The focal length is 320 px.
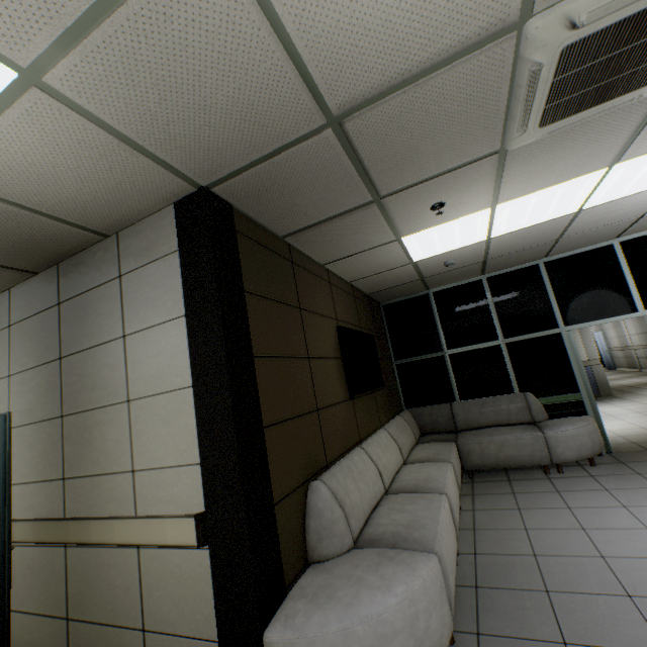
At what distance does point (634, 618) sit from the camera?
209 cm

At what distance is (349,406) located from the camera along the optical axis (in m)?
3.80

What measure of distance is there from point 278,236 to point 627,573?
398cm

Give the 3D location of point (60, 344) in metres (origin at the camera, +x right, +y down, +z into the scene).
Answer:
(-2.27, 0.18, 2.79)

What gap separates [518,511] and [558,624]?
178 cm

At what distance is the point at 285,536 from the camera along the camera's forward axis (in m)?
2.18

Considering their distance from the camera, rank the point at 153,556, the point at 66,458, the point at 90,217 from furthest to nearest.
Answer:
1. the point at 66,458
2. the point at 90,217
3. the point at 153,556

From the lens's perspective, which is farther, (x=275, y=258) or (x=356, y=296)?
(x=356, y=296)

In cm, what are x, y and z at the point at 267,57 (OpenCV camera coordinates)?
(-25, -121, 147)

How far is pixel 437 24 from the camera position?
4.81 ft

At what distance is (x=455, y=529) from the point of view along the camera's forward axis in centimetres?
310

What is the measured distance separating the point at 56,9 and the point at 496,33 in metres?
1.86

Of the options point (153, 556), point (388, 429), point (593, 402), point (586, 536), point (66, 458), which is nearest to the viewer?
point (153, 556)

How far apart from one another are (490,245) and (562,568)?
3629 millimetres

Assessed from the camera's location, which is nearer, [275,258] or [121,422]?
[121,422]

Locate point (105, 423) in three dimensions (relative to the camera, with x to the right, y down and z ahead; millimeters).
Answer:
(-1645, 752, 2443)

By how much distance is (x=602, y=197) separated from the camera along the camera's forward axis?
143 inches

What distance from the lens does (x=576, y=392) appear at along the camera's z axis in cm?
533

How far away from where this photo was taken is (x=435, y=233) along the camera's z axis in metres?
3.74

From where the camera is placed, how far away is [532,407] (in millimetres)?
5355

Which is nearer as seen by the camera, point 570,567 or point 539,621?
point 539,621

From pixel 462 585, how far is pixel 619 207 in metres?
4.59

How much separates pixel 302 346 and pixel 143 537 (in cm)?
182
